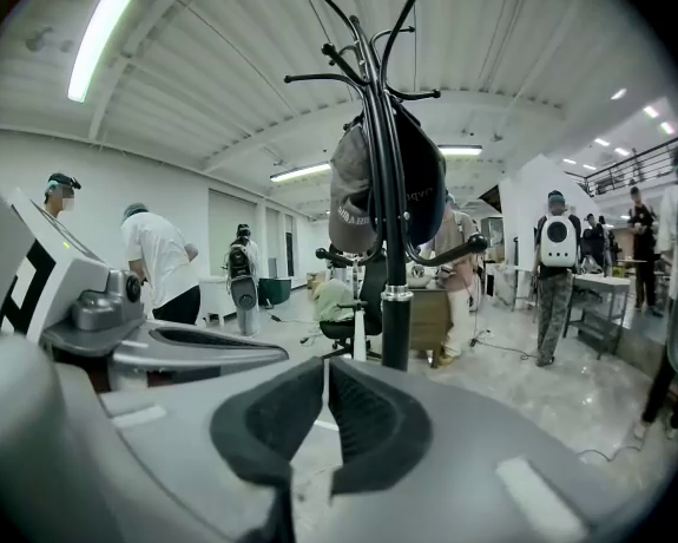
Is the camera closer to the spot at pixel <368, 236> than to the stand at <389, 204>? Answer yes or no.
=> no
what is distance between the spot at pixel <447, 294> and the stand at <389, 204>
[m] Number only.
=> 1.51
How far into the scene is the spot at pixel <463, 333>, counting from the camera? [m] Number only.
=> 1.54
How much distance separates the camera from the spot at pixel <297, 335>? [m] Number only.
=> 2.39
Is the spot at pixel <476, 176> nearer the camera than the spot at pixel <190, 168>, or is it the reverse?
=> spot at pixel <190, 168>
